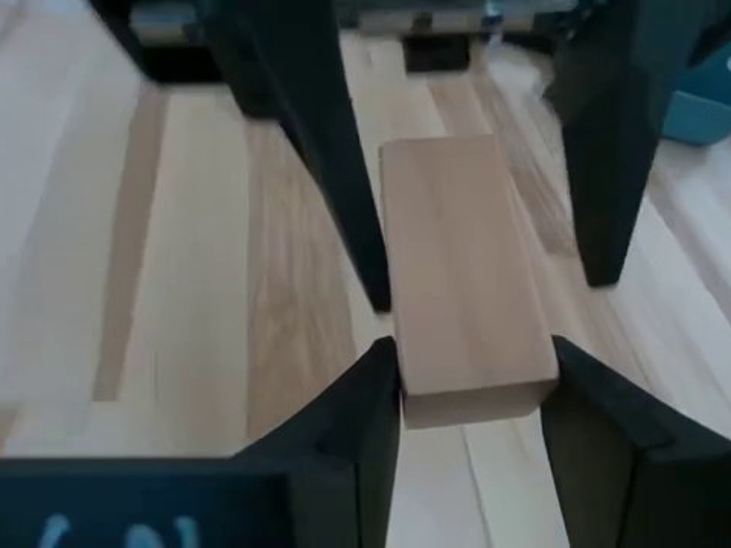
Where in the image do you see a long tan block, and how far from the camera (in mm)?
(462, 274), 97 mm

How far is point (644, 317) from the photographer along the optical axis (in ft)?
0.93

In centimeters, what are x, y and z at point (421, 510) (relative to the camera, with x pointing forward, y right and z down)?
(17.6, 2.0, 8.6)

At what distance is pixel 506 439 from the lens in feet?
0.67

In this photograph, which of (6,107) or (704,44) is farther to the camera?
(6,107)

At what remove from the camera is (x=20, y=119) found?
0.25 metres

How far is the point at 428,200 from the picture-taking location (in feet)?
0.35

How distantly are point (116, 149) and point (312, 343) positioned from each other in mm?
142

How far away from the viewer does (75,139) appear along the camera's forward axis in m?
0.25

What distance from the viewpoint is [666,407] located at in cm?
6.9

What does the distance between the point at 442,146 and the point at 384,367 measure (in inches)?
2.10

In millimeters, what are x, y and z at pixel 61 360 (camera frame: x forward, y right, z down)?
(185, -107, 30)

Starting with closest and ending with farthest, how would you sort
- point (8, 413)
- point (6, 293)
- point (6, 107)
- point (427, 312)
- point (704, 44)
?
point (427, 312), point (704, 44), point (8, 413), point (6, 293), point (6, 107)

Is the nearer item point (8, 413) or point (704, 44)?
point (704, 44)

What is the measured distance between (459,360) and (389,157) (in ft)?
0.16

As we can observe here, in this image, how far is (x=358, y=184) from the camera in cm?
10.4

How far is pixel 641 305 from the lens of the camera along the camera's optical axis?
0.951ft

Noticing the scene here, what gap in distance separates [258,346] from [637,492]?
168mm
